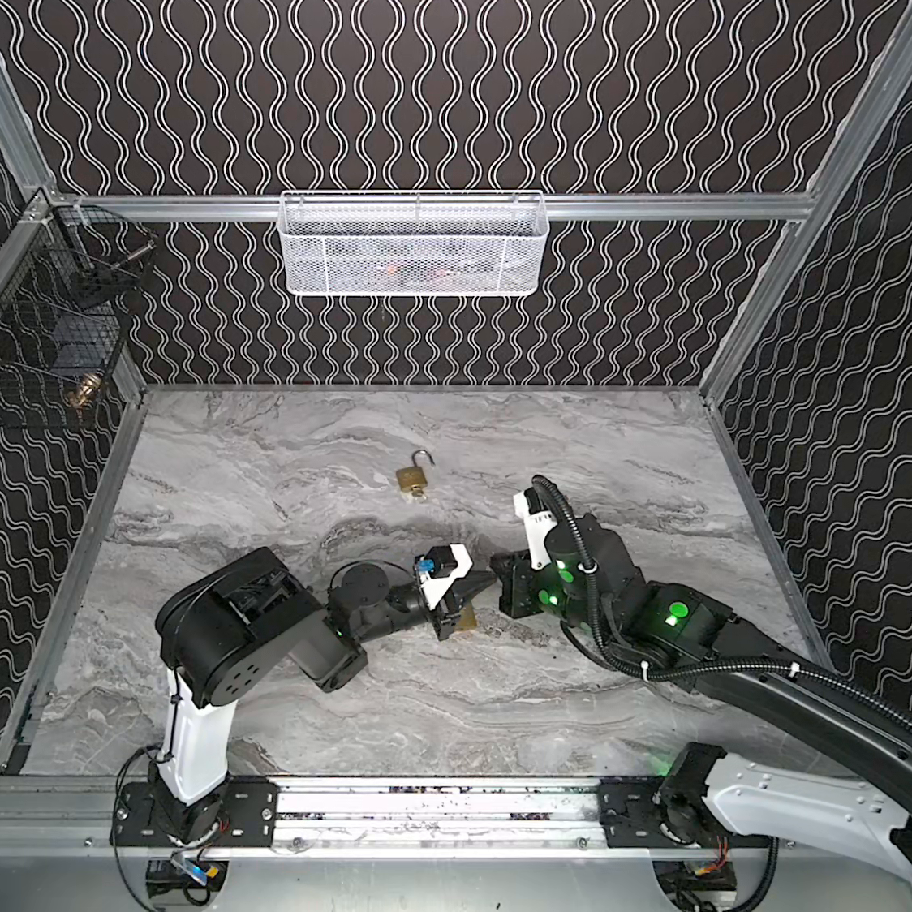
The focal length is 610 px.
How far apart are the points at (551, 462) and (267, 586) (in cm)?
68.1
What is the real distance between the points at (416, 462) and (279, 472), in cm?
25.1
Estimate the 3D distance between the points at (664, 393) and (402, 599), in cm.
76.9
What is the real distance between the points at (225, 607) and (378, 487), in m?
0.563
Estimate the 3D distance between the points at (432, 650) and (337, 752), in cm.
19.1
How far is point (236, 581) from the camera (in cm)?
55.2
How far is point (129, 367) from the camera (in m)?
1.197
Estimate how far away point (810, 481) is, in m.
0.968
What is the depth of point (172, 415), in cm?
118.9
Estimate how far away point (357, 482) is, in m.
1.085
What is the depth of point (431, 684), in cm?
86.2
